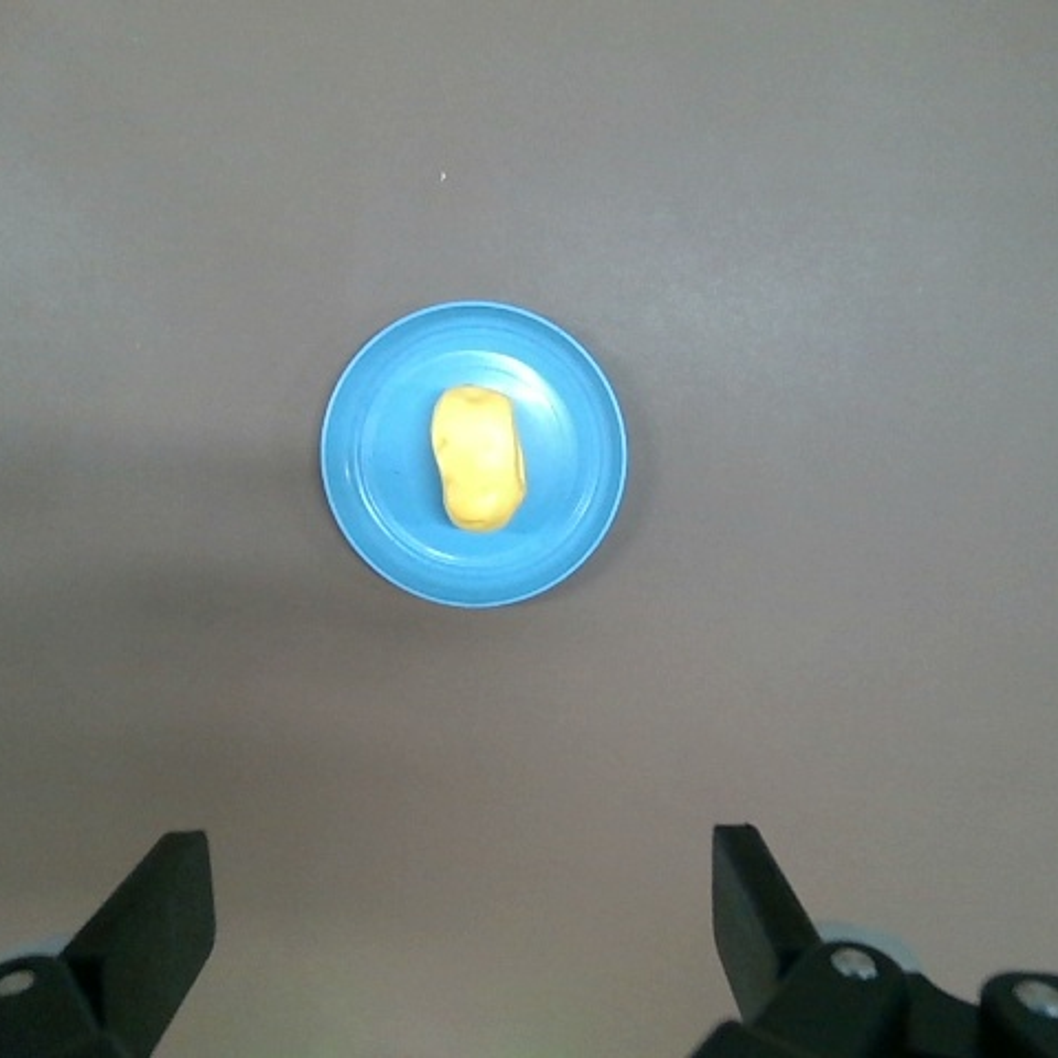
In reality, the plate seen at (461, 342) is 19.6 centimetres wide.
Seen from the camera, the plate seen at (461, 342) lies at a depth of 54.4 centimetres.
